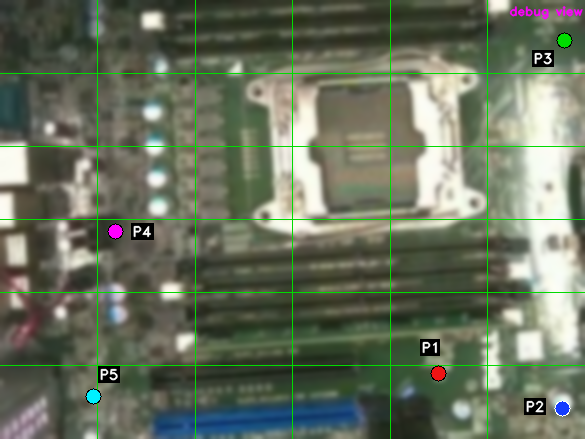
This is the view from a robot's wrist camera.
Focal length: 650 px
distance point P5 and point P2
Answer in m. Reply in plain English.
It comes to 0.210 metres.
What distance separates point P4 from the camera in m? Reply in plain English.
The camera is 0.301 metres from point P4.
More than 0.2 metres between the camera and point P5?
yes
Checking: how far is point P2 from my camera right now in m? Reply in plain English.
It's 0.286 metres away.
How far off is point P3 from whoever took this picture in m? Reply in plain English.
That's 0.281 metres.
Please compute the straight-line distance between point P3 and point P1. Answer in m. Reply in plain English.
About 0.162 metres apart.
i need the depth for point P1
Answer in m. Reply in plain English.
0.294 metres, roughly.
